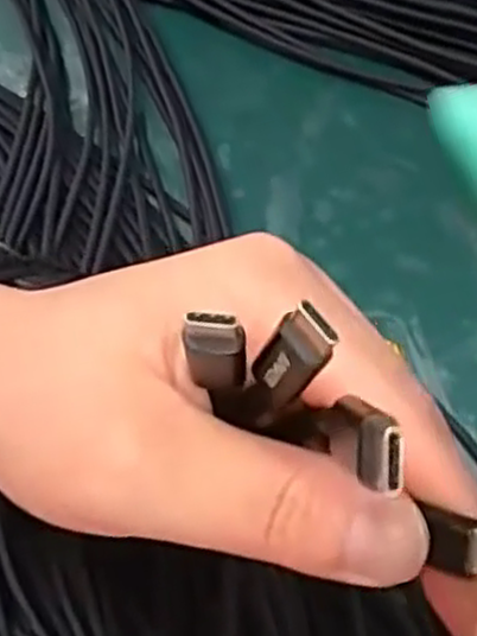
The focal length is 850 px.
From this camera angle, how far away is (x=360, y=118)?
41.3 centimetres

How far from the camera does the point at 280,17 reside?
17.39 inches

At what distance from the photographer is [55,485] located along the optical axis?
0.491 feet

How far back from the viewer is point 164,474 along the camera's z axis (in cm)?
14.5

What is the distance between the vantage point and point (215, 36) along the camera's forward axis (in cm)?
45.2

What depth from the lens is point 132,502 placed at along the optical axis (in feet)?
0.479

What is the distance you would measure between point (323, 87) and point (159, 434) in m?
0.317

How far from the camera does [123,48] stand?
45.8 centimetres

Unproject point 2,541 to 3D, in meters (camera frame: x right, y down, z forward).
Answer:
(-0.081, 0.076, 0.320)

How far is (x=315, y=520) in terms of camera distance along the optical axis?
0.144m

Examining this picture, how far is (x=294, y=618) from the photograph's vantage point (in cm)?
26.4

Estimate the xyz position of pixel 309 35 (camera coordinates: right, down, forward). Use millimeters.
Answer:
(37, -151, 436)

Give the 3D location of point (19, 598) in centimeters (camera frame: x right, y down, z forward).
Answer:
(-7.4, 9.4, 31.5)
